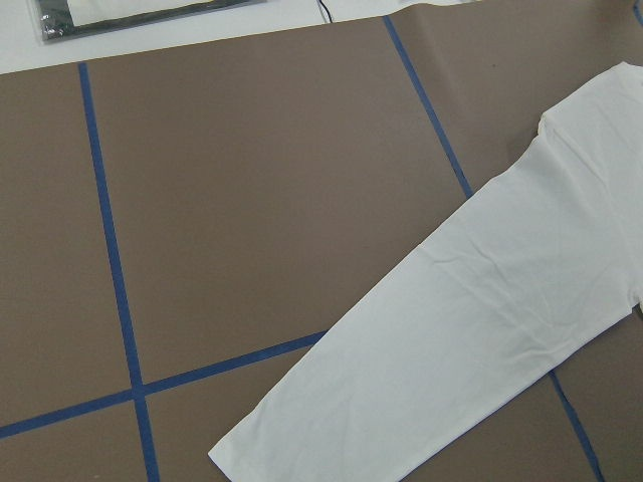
Tell me how far into the scene pixel (408,435) sits, measured from the camera. [centimeters]

44.7 centimetres

Depth estimate for pixel (111,106), please. [centimeters]

54.5 centimetres

Which is at a greater distance from the camera, pixel (400,45) or pixel (626,283)?

pixel (400,45)

How far is pixel (181,281) from me, looking through this camera? [centimeters]

47.9 centimetres

Could you estimate how far pixel (368,297) is from the camera? [centimeters]

49.4 centimetres

i need the depth for pixel (275,245)
[centimeters]

50.5 centimetres

